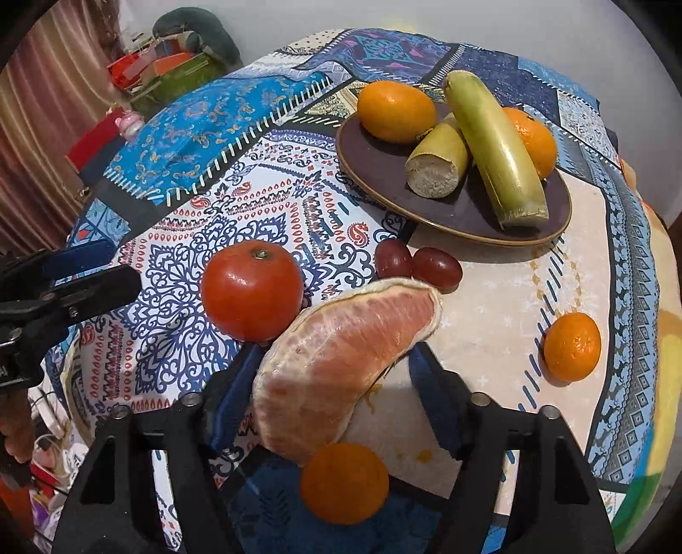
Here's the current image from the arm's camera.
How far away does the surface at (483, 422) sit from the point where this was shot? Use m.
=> 0.060 metres
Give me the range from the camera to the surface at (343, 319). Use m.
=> 0.104 metres
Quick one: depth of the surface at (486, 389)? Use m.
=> 0.102 metres
